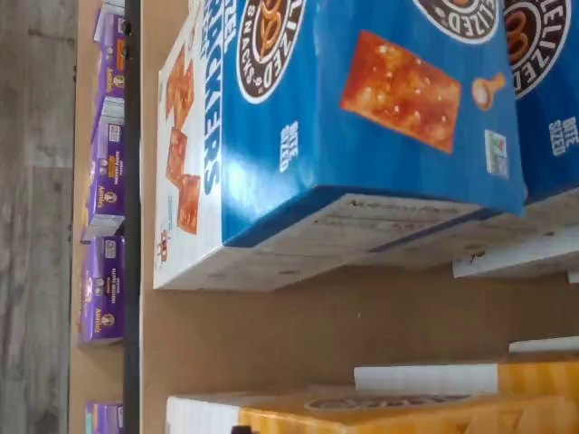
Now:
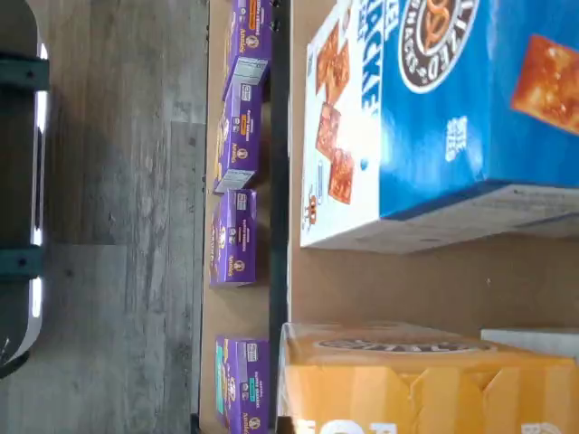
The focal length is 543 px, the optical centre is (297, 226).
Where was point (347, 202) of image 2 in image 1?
[194, 231]
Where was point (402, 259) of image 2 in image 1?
[269, 297]
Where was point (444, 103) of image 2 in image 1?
[278, 110]
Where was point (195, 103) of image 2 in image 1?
[61, 146]
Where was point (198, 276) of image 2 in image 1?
[65, 335]
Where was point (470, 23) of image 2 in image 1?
[299, 22]
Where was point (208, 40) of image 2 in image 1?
[75, 80]
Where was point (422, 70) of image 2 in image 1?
[258, 80]
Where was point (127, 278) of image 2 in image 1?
out of view
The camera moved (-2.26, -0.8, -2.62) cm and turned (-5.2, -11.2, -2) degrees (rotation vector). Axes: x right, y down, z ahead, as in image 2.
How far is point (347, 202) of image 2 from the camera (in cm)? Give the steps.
In image 1: (194, 231)
Lens distortion: small
With the camera's turn undone = (194, 231) rotated by (5.2, 11.2, 2) degrees = (302, 180)
Disparity in x = 302 − 347 = -45 px
Pixels from centre = 302 − 297 = 5 px
Depth = (focal length × move right − pixels from centre × move ahead) ÷ disparity = (543 × (-2.26) − 5 × (-2.62)) ÷ (-45) = (-1227.18 − (-13.1)) ÷ (-45) = -1214.08 ÷ (-45) = 27.0 cm
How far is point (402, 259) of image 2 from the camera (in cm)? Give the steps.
In image 1: (269, 297)
Lens distortion: small
With the camera's turn undone = (269, 297) rotated by (5.2, 11.2, 2) degrees = (374, 248)
Disparity in x = 374 − 402 = -28 px
Pixels from centre = 374 − 297 = 77 px
Depth = (focal length × move right − pixels from centre × move ahead) ÷ disparity = (543 × (-2.26) − 77 × (-2.62)) ÷ (-28) = (-1227.18 − (-201.74)) ÷ (-28) = -1025.44 ÷ (-28) = 36.6 cm
